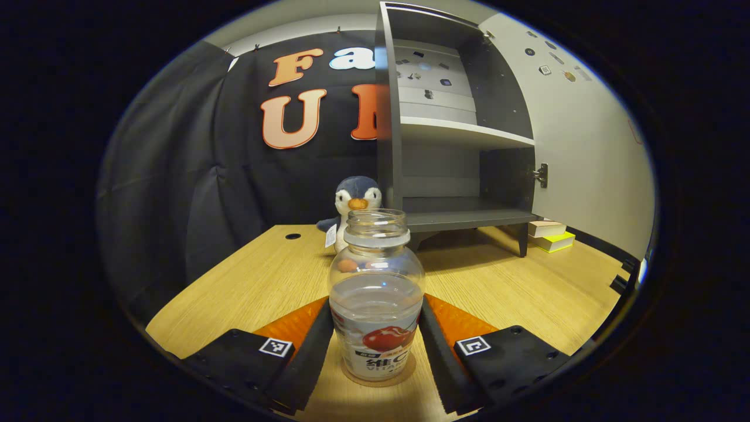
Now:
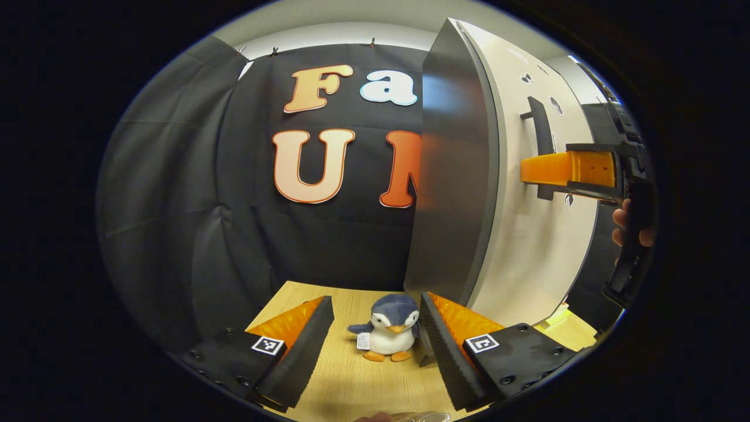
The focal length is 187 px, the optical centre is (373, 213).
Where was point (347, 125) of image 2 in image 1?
[320, 86]
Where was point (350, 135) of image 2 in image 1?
[323, 92]
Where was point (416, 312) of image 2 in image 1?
[376, 189]
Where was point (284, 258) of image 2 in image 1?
[272, 203]
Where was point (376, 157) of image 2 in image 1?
[345, 105]
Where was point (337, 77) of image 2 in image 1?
[311, 57]
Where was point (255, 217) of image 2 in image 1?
[247, 171]
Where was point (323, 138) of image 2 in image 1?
[301, 98]
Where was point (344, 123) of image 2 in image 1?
[318, 86]
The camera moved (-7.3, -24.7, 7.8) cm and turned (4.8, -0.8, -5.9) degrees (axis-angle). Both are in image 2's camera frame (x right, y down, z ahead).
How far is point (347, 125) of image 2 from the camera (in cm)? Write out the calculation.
In image 1: (320, 86)
Lens distortion: too large to triangulate
Depth by eye ≈ 63.0 cm
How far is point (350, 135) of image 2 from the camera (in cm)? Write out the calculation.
In image 1: (323, 92)
Lens distortion: too large to triangulate
Depth by eye ≈ 62.8 cm
